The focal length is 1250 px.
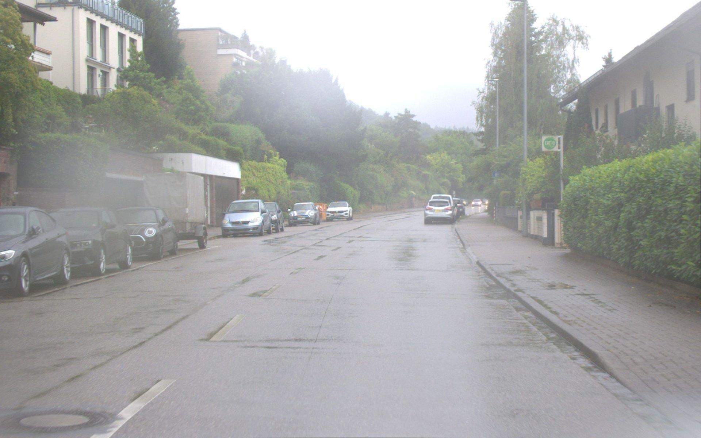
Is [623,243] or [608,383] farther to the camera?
[623,243]

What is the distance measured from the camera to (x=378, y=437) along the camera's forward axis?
26.1 ft

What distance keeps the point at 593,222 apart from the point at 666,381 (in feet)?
59.3

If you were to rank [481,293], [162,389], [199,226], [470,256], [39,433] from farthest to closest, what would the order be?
[199,226]
[470,256]
[481,293]
[162,389]
[39,433]

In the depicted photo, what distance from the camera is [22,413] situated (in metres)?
8.96

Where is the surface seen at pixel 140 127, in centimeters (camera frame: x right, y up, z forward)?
(-965, 403, 5819)

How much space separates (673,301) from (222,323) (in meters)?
6.12

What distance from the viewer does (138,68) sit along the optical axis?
77688mm

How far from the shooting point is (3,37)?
35.5 m

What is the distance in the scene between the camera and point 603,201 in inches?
1059

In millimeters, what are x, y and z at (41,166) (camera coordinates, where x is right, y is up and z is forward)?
(-9643, 1497, 39280)

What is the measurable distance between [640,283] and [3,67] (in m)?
23.3

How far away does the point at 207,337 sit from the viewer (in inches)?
527

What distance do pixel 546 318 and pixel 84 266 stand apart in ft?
36.5

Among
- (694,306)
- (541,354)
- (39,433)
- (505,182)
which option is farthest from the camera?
(505,182)

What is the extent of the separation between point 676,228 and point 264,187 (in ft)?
193

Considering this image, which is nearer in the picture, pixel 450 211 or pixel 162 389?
pixel 162 389

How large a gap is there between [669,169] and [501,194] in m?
59.0

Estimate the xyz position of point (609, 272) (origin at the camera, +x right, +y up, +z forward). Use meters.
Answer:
(4.71, -1.03, 22.52)

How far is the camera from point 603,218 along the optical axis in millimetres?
26836

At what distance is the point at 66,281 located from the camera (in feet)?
79.2

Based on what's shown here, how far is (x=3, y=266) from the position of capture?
65.6 ft

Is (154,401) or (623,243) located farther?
(623,243)
